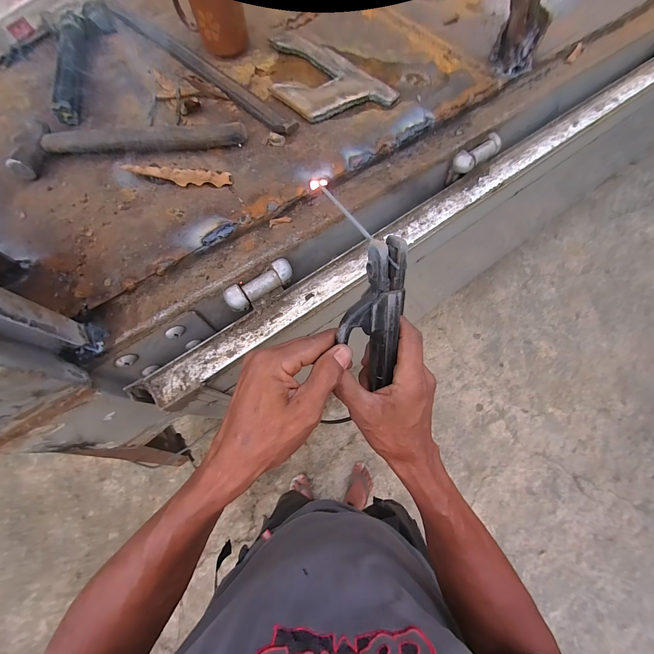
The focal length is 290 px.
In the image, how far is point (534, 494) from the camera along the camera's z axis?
130.0 centimetres

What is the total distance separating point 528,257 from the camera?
5.814 feet

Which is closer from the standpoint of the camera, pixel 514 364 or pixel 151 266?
pixel 151 266

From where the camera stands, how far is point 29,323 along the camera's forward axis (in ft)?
0.75

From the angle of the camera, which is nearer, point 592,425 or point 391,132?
point 391,132

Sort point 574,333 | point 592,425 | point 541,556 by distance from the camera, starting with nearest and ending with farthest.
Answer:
point 541,556
point 592,425
point 574,333

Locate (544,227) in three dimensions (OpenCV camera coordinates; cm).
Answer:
(140.7, -64.0, 184.3)

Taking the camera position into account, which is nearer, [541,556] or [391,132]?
[391,132]

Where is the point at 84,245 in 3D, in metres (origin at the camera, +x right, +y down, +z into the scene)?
(-0.278, -0.094, 0.327)

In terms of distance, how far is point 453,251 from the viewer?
5.729 ft

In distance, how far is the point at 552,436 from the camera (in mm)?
1392

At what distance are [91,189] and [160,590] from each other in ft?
1.44

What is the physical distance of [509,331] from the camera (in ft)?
5.15

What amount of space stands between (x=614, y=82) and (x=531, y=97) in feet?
0.87

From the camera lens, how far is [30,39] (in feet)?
1.59

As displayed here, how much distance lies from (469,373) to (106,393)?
61.18 inches

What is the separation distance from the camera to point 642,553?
1.25 metres

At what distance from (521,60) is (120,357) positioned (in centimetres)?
68.5

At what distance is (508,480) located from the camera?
1.32 m

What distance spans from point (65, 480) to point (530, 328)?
8.511 feet

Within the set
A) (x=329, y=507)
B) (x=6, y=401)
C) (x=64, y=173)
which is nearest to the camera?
(x=6, y=401)

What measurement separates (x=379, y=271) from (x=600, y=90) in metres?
0.67

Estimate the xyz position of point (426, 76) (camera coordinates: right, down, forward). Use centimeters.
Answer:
(15.4, -38.5, 43.8)
